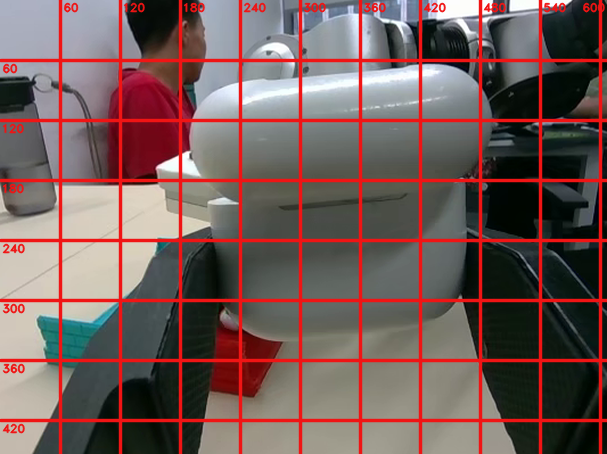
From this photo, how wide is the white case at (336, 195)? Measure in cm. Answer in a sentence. That'd be about 5.1 centimeters.
